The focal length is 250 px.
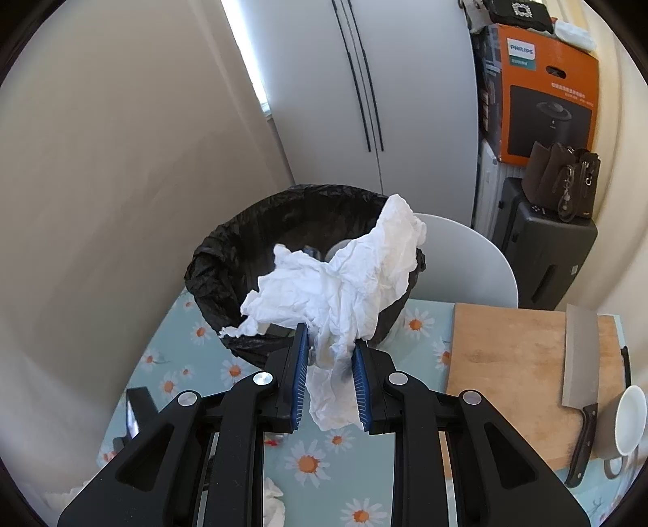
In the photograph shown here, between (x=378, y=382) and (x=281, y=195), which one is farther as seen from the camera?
(x=281, y=195)

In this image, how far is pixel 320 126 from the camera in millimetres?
1067

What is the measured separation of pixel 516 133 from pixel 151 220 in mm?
1122

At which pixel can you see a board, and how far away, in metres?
[506, 365], 0.250 metres

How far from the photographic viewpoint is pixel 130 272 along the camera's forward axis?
44.3cm

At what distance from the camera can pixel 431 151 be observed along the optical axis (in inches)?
38.83

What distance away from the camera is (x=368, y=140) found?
1.054m

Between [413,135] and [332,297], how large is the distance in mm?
1129

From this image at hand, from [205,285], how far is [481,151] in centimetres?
119.9

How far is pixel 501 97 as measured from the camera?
502mm

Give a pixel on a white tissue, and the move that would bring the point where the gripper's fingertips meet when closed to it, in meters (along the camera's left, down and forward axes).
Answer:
(336,292), offset (-0.005, -0.027, -0.021)

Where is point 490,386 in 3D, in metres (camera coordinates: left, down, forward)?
(-0.215, 0.150, 0.241)

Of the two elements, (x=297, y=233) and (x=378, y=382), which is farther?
(x=297, y=233)

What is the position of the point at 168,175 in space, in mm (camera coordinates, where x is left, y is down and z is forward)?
(393, -240, 512)

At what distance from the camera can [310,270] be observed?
0.423 ft

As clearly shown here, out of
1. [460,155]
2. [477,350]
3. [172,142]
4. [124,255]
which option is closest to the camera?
[477,350]

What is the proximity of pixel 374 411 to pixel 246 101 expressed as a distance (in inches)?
44.68

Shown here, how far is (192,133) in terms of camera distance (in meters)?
0.555

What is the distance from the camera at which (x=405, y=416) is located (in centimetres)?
5.7
